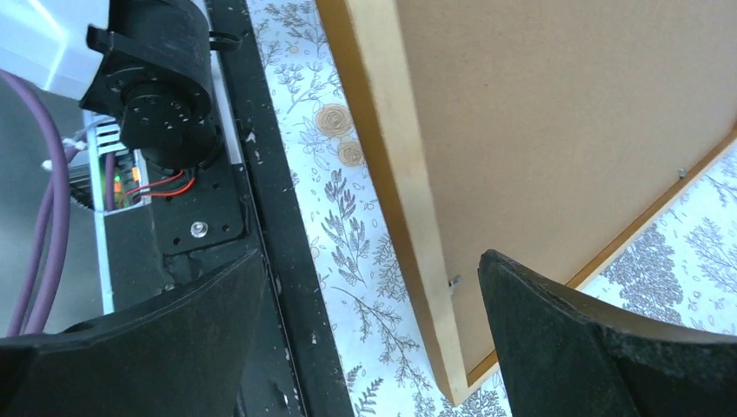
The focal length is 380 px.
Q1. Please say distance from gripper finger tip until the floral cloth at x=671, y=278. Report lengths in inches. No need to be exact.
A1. 14

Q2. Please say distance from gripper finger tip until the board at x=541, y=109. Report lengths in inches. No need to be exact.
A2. 5

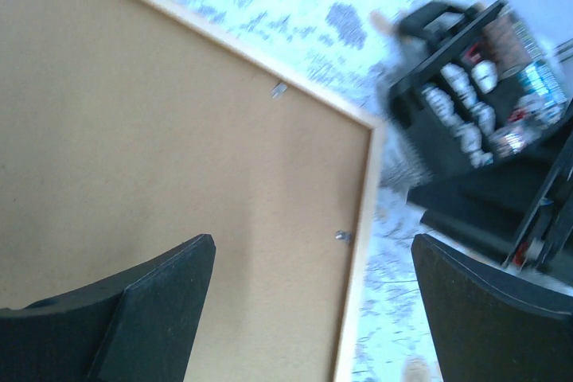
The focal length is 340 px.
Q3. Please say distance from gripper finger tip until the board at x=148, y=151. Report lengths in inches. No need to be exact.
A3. 7

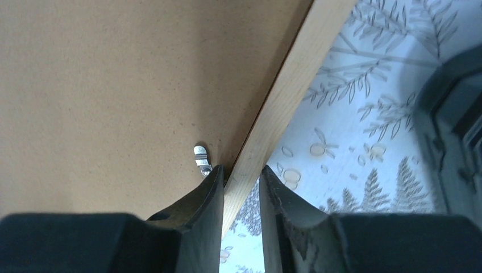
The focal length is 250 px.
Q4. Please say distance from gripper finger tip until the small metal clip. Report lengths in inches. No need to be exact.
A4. 1

